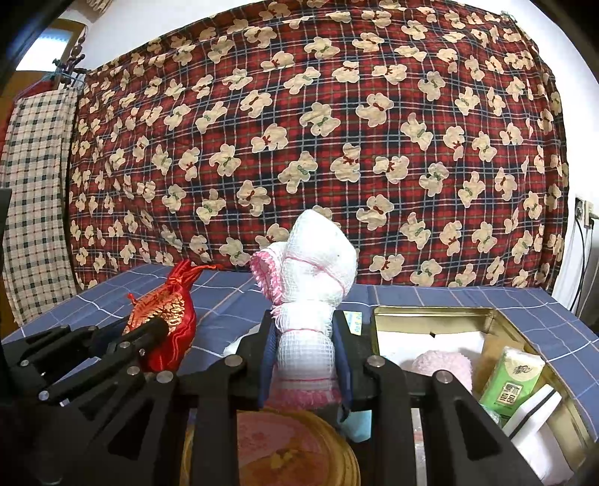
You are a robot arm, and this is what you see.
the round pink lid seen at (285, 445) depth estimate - 0.100 m
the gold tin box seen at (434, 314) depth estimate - 0.266 m
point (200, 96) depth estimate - 0.408 m
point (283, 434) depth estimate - 0.108 m
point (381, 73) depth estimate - 0.331 m
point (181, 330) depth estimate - 0.146 m
